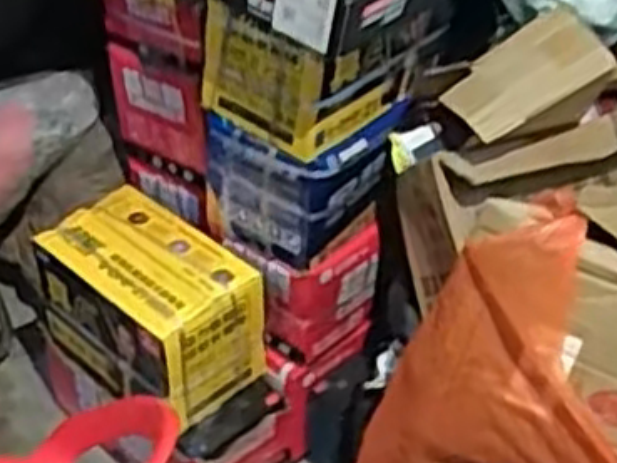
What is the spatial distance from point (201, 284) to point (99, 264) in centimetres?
17.5

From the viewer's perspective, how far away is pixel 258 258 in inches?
66.49

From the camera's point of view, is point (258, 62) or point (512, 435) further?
point (258, 62)

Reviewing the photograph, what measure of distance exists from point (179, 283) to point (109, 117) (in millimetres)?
506

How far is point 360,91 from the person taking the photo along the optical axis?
1559 mm

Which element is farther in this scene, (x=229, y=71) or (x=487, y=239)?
(x=229, y=71)

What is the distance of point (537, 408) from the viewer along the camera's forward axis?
49.44 inches

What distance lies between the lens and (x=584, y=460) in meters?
1.253

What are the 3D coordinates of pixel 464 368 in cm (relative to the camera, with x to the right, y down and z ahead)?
(17.4, 15.5, 125.5)

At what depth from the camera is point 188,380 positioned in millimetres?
1611

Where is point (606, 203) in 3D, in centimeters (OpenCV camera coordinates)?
(32.5, -2.9, 126.1)

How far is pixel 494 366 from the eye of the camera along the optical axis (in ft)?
4.077

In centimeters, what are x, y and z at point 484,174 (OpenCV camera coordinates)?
(22.5, -7.2, 146.8)

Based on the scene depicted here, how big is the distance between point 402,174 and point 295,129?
7.13 inches

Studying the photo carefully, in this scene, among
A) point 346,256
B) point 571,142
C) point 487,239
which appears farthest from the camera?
point 346,256

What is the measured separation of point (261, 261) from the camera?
1.678 m

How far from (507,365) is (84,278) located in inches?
28.23

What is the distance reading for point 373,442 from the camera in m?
1.432

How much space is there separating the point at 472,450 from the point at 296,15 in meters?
0.560

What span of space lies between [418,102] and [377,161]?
0.103 m

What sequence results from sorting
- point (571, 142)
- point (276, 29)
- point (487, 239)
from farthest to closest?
point (571, 142)
point (276, 29)
point (487, 239)

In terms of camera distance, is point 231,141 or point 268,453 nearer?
point 231,141

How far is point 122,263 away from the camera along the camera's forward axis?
1.684 m
